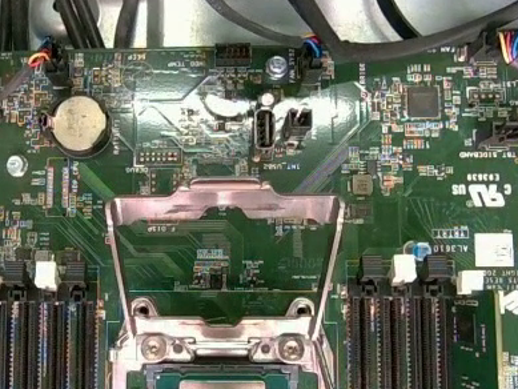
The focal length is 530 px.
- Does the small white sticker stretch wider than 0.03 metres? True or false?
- False.
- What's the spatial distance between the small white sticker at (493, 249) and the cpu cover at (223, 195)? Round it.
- 0.10 metres.
